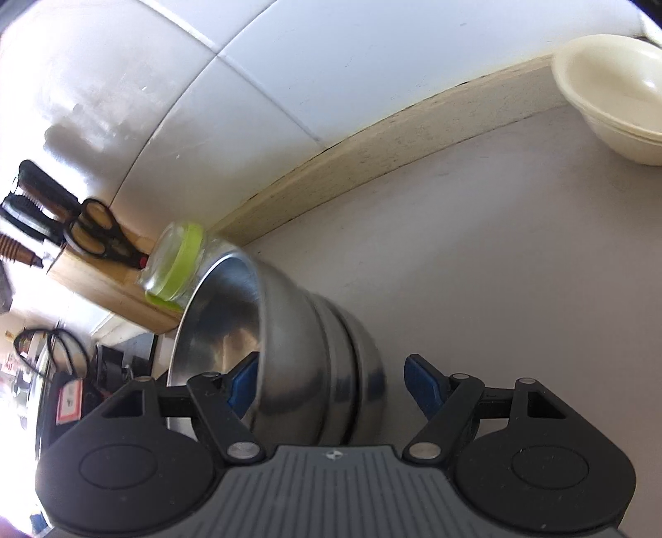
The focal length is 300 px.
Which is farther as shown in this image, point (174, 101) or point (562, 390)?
point (174, 101)

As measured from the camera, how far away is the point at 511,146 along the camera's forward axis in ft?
0.59

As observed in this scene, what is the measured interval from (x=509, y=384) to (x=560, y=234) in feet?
0.29

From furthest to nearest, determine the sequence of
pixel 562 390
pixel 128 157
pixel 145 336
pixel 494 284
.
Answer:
1. pixel 145 336
2. pixel 128 157
3. pixel 494 284
4. pixel 562 390

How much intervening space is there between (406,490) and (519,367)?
4.71 inches

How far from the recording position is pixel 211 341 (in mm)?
177

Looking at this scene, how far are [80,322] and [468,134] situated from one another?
1.22m

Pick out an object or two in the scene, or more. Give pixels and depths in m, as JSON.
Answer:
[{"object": "pale wooden strip", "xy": [372, 165], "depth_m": 0.247}, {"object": "matte grey-white counter", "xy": [516, 257], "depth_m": 0.154}]

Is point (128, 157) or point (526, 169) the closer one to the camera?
point (526, 169)

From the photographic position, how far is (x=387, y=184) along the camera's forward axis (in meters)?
0.25

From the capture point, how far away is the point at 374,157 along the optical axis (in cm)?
23.9

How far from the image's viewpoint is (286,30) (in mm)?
153

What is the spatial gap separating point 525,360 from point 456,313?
50 millimetres

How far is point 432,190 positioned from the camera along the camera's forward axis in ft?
0.70

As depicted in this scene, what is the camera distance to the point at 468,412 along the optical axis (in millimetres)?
70

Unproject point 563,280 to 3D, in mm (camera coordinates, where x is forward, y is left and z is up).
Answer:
(131, -124, 3)

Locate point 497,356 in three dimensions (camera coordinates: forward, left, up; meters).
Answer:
(0.142, -0.087, -0.037)

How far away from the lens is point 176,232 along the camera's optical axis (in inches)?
10.06
